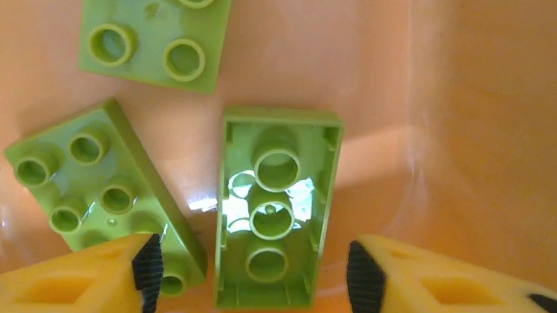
To be placed on the orange tub near (466, 24), does the upturned green brick near (278, 202) have to go down or up in the frame? Answer: up
Would the orange tub near (466, 24) need to move right or left in this photo to end up aligned with the gripper? Answer: left
Looking at this image, is the orange tub near (466, 24) placed to the right or the left of the upturned green brick near (278, 202)? Answer: right
